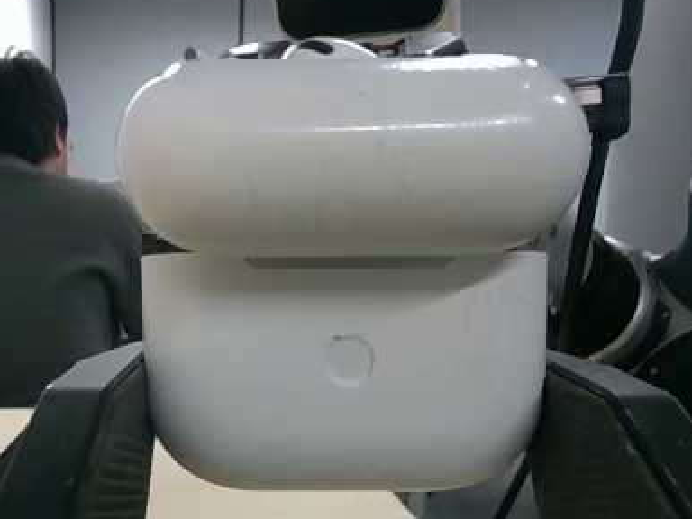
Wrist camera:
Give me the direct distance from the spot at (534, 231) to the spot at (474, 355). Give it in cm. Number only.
1.6
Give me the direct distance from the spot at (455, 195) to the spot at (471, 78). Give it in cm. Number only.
1.3
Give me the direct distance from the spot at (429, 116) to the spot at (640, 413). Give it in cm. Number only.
3.8
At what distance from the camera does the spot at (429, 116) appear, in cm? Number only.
7.5
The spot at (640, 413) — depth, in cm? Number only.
7.4
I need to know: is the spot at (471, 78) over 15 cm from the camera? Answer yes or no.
No.
